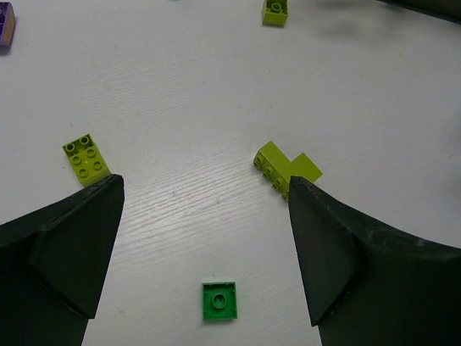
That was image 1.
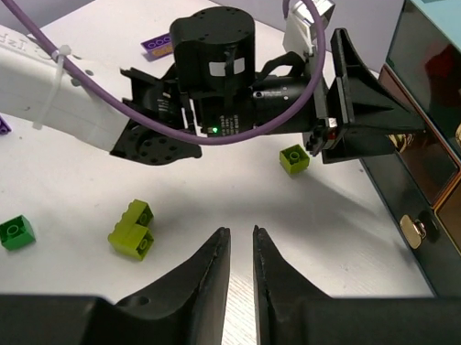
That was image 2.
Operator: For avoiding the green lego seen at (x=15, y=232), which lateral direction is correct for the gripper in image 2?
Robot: right
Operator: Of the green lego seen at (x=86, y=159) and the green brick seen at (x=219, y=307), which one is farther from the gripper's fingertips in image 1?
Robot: green lego
